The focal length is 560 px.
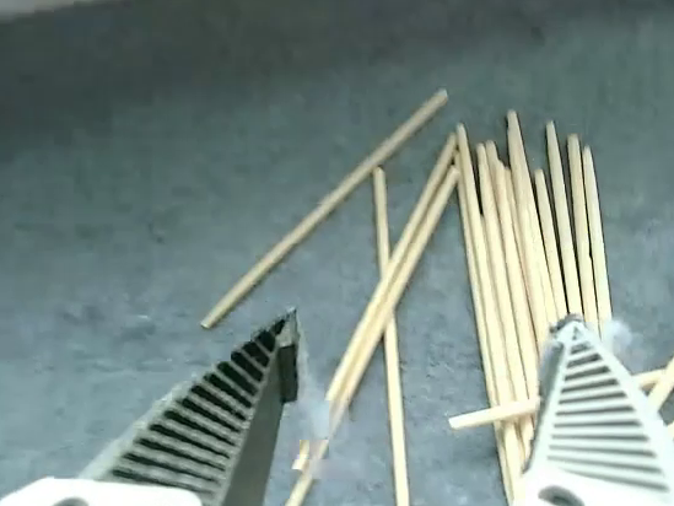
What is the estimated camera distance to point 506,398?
0.25 m

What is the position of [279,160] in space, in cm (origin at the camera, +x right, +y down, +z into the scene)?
(-3.2, -5.1, 30.5)

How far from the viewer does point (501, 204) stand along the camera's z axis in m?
0.28

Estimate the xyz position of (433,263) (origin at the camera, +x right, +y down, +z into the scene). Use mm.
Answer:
(48, 5, 277)

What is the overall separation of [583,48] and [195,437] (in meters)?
0.30

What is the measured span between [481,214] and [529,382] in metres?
0.09

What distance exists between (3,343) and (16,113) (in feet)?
0.48

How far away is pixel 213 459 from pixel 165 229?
0.23 metres

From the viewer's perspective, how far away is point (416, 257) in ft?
0.90

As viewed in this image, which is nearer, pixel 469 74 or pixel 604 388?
pixel 604 388

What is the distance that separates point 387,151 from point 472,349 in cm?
11.1

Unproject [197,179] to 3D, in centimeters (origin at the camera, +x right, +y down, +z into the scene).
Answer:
(-7.8, -4.1, 31.0)

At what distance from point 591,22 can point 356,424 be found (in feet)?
0.81

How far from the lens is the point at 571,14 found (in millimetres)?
310

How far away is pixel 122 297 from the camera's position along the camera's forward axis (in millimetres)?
295

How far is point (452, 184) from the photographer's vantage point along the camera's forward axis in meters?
0.29

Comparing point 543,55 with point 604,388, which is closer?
point 604,388

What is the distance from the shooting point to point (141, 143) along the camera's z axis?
324 mm

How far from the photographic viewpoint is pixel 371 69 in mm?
313

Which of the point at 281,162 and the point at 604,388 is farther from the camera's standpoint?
the point at 281,162

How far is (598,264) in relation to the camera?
266 mm
